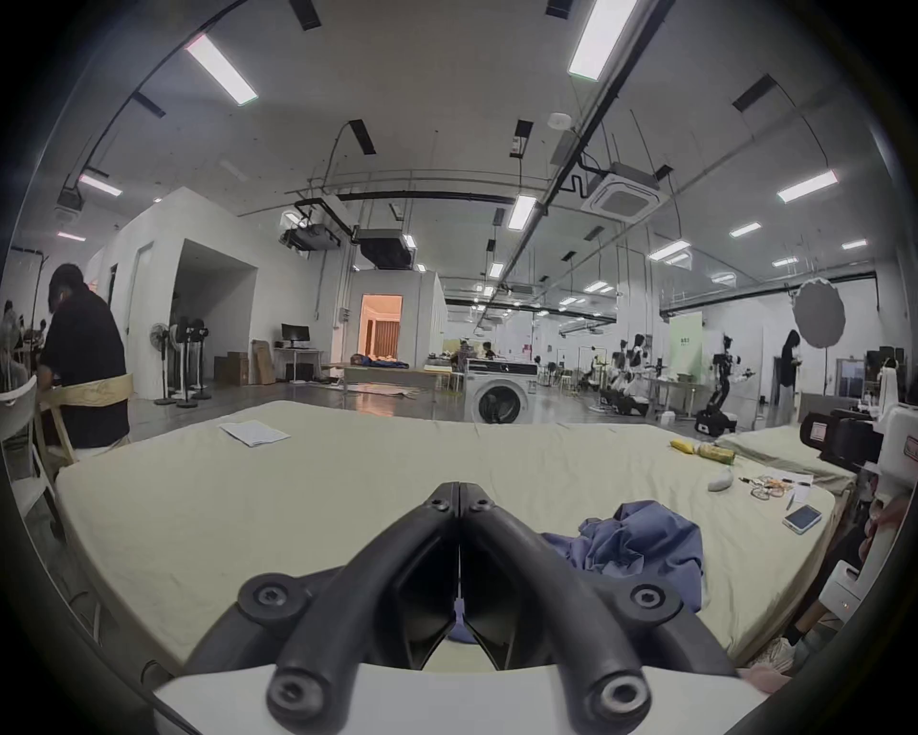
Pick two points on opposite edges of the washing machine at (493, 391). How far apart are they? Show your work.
Real size ≈ 58.3 cm
Edge pixels: (464, 390), (534, 394)
Apparent size = √((534 - 464)² + (394 - 390)²) = 70 px
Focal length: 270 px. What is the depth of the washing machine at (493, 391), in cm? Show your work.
Distance from the camera = focal length × real size / apparent size = 270 × 58.3 / 70 = 224.9 cm
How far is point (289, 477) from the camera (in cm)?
48.2
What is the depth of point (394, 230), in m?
5.381
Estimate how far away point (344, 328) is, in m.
6.841
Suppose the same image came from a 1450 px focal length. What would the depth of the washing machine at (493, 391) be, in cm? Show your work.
Distance from the camera = focal length × real size / apparent size = 1450 × 58.3 / 70 = 1207.6 cm
